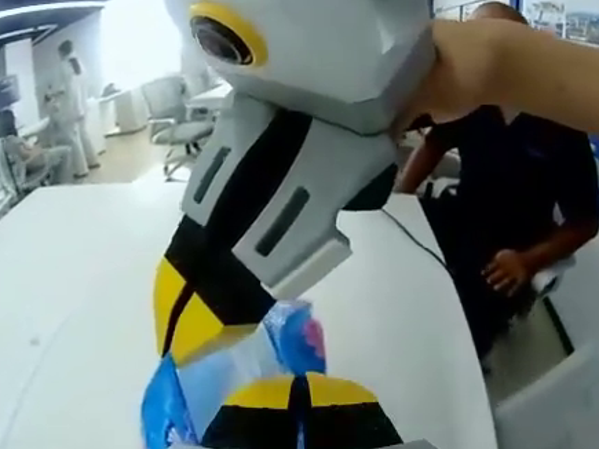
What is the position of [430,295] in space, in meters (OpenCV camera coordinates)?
(0.186, 0.098, 0.373)

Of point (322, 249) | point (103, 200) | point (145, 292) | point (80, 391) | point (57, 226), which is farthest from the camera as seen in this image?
point (103, 200)

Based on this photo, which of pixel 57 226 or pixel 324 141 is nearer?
pixel 324 141

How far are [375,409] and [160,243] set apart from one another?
46.9cm

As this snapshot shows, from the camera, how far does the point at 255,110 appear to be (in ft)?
0.382

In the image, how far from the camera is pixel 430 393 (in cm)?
25.1

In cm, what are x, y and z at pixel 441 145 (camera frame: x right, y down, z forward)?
(48.2, -27.7, 88.6)

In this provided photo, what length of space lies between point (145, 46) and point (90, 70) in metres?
1.064

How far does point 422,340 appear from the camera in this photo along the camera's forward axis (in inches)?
12.22

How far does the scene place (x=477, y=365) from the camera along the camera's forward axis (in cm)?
27.2

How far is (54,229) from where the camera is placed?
0.494 m

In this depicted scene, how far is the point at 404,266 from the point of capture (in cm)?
42.4

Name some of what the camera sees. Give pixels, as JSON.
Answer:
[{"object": "blue soft pack", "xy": [219, 379]}]

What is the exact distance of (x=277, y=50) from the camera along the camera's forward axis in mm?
67

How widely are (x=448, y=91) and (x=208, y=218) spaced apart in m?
0.118

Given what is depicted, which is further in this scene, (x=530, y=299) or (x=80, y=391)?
(x=530, y=299)

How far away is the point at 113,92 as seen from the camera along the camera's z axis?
3.404 m

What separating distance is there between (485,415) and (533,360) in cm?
142.2
